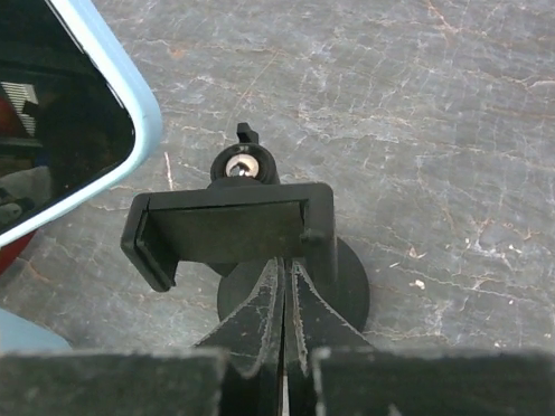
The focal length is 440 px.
Q1. Which is closest to the camera between the surface at (73, 310) and the surface at (541, 271)?
A1. Looks like the surface at (541, 271).

Q2. Which is closest to the camera between the surface at (535, 330) and the surface at (114, 305)?
A2. Looks like the surface at (535, 330).

Q3. Which is closest to the camera between the surface at (90, 123) and the surface at (353, 266)?
A3. Looks like the surface at (90, 123).

Q4. Depth estimate for the surface at (525, 175), please. I need it in cm.
A4. Approximately 34.5cm.

Q5. If you measured straight from the surface at (90, 123) to the surface at (114, 305) with a ruler, what would you get, in cm?
A5. About 28.0cm.

